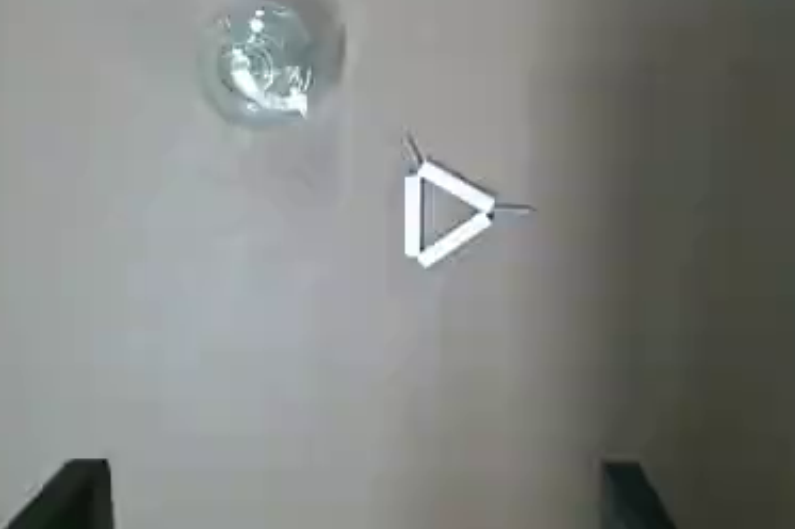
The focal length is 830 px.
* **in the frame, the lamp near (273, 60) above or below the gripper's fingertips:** above
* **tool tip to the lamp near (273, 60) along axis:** 41.5 centimetres
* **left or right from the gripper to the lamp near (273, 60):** left
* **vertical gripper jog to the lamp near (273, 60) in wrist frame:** 9.6 centimetres up
